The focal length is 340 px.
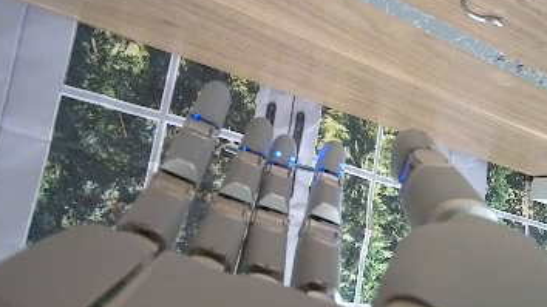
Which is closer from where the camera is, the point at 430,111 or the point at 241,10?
the point at 241,10

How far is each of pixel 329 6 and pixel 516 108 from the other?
269 millimetres

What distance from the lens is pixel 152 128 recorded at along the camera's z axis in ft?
1.552

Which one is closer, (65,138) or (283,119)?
(65,138)

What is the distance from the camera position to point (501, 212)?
653mm

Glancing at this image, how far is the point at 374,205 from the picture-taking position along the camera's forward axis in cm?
55.5

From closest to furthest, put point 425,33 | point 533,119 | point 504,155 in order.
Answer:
point 425,33 → point 533,119 → point 504,155

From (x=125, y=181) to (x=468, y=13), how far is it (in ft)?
1.342

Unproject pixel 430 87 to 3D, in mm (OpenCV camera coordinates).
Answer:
(186, -71, 399)

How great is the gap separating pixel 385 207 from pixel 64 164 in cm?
46.3

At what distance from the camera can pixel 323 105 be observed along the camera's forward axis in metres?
0.543

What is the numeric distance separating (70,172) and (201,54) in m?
0.209

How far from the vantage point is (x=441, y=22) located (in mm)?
283

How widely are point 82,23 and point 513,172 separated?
78.5 centimetres

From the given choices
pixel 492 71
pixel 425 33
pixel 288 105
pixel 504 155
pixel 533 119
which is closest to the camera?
pixel 425 33

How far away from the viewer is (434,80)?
382 millimetres

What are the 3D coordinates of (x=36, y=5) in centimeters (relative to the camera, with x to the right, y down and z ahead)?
(-27.0, -15.4, 44.5)

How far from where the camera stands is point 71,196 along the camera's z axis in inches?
17.29

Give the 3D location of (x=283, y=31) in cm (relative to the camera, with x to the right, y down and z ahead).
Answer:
(1.2, -11.1, 36.0)

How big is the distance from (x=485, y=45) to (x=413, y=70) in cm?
8.3

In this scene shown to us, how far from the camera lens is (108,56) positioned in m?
0.471

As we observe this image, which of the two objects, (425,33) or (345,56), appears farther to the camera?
(345,56)

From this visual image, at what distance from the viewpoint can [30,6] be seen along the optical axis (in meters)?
0.452
